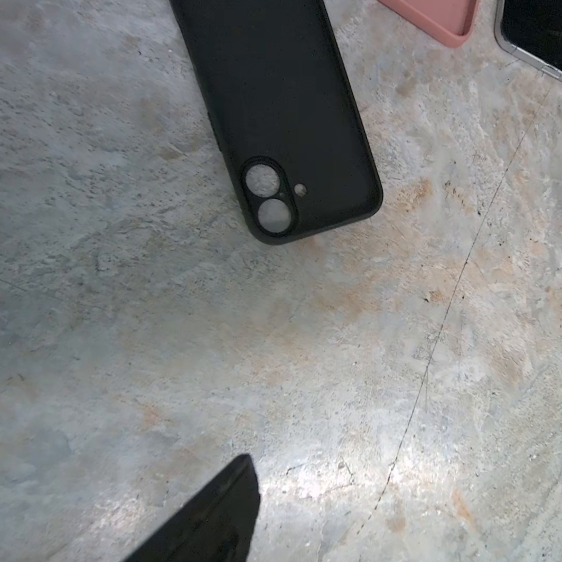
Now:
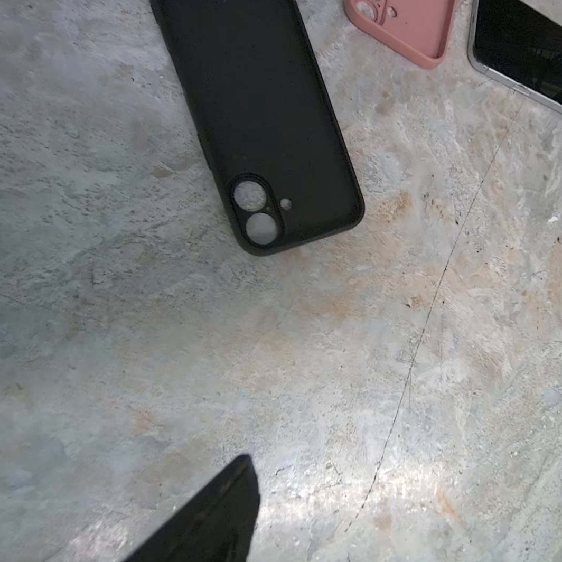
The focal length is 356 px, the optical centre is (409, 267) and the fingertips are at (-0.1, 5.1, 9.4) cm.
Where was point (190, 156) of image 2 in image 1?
[200, 137]
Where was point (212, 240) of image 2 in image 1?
[222, 227]
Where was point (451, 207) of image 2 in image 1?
[474, 197]
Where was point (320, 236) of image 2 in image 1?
[336, 225]
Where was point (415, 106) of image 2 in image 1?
[438, 87]
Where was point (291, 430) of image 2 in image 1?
[303, 427]
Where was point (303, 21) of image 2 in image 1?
out of view
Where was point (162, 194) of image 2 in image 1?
[171, 176]
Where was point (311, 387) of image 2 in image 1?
[324, 383]
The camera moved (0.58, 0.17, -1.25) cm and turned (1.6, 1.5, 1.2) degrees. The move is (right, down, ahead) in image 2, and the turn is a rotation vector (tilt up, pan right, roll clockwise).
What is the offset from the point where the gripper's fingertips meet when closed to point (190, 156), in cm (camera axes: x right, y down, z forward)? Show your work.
Same point in image 1: (200, 137)
Lens distortion: small
With the camera's turn undone = (200, 137) rotated by (-1.6, -1.5, -1.2) degrees = (187, 151)
Shift in y = 151 − 156 = -5 px, too small to triangulate
Depth ≈ 18.6 cm
Right of the camera ≈ -11.4 cm
Down from the camera ≈ -5.4 cm
From the fingertips = (right, down, depth) − fingertips = (-11.4, -5.4, 18.6) − (-0.1, 5.1, 9.4) = (-11.3, -10.5, 9.2) cm
Would the fingertips close on that exact spot? no
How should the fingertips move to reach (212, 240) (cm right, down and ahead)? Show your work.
Same point in image 1: (222, 227)
Lens distortion: small
With the camera's turn undone = (222, 227) rotated by (-1.6, -1.5, -1.2) degrees = (210, 241)
Shift in x = 210 − 212 = -2 px, too small to triangulate
Depth ≈ 18.6 cm
Right of the camera = (x − centre x) × depth ÷ focal length = (212 − 409) × 18.6 ÷ 356 = -10.3 cm
Down from the camera = (y − centre y) × depth ÷ focal length = (240 − 267) × 18.6 ÷ 356 = -1.4 cm
From the fingertips = (right, down, depth) − fingertips = (-10.3, -1.4, 18.6) − (-0.1, 5.1, 9.4) = (-10.2, -6.5, 9.2) cm
Would the fingertips close on that exact spot? no
